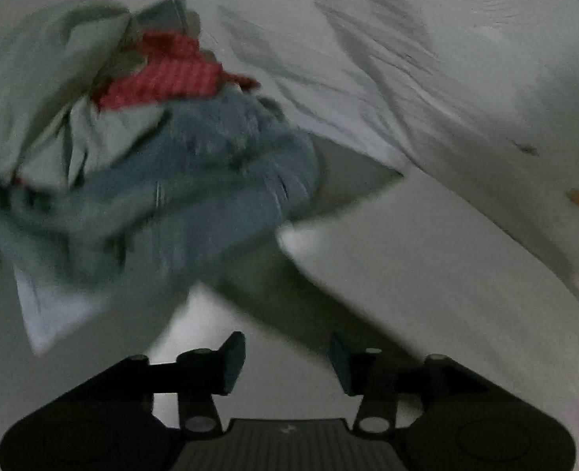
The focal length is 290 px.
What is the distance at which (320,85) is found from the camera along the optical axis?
1.406 feet

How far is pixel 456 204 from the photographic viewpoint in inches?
14.50

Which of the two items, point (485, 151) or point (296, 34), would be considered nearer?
point (485, 151)

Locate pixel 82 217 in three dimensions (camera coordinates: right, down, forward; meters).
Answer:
(-0.181, -0.021, 0.208)

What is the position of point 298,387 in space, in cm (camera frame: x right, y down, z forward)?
(0.7, 10.8, 18.7)

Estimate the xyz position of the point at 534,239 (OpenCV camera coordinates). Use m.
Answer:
(0.346, -0.007, 0.303)

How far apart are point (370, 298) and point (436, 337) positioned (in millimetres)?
72

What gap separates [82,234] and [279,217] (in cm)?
18.6

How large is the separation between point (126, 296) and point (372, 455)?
9.54 inches

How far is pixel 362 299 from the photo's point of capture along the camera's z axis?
0.248 meters

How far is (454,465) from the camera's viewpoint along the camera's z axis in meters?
0.036

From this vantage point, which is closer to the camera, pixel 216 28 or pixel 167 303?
pixel 167 303

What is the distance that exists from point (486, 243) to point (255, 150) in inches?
12.24

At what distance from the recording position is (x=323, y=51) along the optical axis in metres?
0.390

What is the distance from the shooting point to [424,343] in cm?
21.9

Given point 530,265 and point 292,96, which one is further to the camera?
point 292,96

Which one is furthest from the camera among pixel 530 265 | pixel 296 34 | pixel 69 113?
pixel 296 34

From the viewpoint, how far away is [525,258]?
31.4 cm

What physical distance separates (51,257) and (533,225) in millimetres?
561

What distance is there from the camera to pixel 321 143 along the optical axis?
456mm

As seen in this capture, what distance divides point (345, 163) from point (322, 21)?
237 mm

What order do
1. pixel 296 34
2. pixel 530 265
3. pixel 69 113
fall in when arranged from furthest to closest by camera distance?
pixel 296 34
pixel 530 265
pixel 69 113

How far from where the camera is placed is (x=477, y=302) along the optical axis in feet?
0.838
